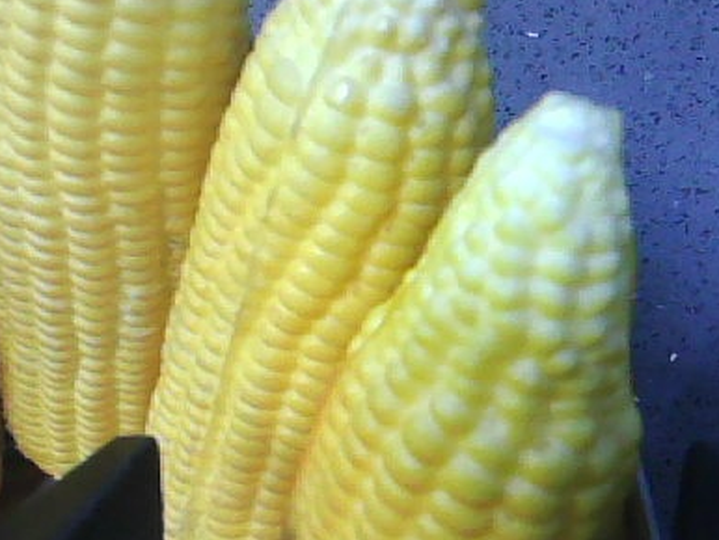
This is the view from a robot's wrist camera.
- Tell which is farther away: the surface at <235, 280> or the surface at <129, 453>.
- The surface at <235, 280>
- How big is the depth gap between the surface at <257, 337> and the surface at <386, 410>?
- 1.5 inches
- Distance from camera to the surface at <552, 485>: does it exceed 2 inches?
- Yes
- What's the distance to the surface at <189, 17> from the camera position?
- 5.5 inches
- What's the z-distance of the surface at <677, 291> from the camera?
- 11.6 inches
